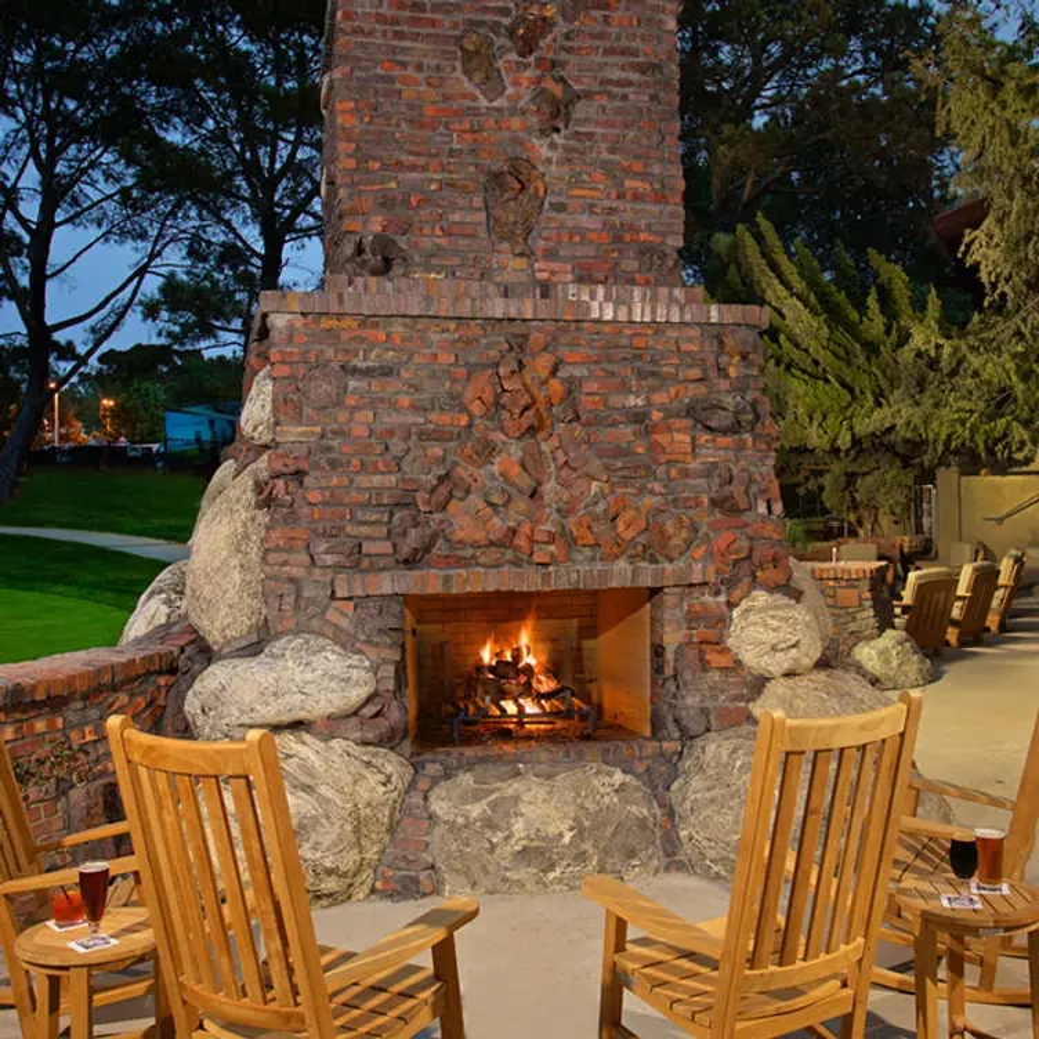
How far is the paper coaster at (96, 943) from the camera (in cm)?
272.1
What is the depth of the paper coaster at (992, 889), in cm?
292.4
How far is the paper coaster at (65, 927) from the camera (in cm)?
282.0
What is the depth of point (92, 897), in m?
2.756
